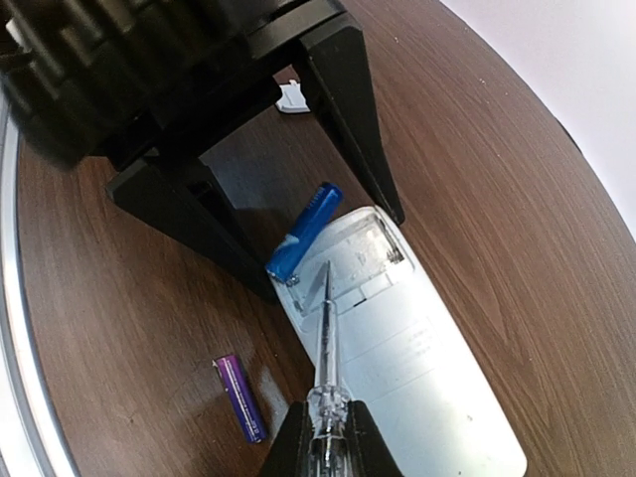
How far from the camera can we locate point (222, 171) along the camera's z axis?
0.664ft

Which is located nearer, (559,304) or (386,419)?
(386,419)

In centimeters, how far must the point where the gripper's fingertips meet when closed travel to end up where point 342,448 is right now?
1.9

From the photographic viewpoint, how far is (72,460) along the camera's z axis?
0.339 feet

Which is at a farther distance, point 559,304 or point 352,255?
point 559,304

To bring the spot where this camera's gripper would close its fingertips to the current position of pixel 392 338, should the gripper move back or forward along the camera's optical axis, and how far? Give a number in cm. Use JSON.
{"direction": "forward", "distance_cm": 2.3}

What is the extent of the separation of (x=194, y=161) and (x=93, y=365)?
4.35 inches

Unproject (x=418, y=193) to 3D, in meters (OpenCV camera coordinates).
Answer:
(0.073, -0.033, 0.249)

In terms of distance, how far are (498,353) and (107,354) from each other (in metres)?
0.241

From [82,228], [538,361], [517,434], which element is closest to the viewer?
[82,228]

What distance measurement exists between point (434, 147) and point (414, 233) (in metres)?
0.101

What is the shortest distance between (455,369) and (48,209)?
0.732 feet

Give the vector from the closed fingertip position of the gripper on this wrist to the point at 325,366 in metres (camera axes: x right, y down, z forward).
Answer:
(-0.001, -0.015, 0.007)

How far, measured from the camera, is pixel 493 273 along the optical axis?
9.38 inches

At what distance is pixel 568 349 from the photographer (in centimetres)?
23.2

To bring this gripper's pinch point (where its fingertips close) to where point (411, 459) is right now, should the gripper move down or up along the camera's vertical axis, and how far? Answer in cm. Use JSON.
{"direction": "down", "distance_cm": 2.8}

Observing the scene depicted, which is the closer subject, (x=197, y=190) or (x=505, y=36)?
(x=197, y=190)

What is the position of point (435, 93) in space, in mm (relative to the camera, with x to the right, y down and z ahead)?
(124, -157, 335)

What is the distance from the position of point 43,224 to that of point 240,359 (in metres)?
0.139

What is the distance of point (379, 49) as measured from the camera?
346mm

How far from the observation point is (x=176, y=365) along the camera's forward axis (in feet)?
0.473

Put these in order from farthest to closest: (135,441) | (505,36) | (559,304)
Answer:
1. (505,36)
2. (559,304)
3. (135,441)

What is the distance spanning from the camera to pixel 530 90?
1.586 feet

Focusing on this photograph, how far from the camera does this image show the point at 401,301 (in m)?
0.118

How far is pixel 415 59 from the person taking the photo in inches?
14.36

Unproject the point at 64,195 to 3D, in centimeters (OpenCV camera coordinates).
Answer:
(-15.5, -2.5, 16.0)

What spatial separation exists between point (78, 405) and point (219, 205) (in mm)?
121
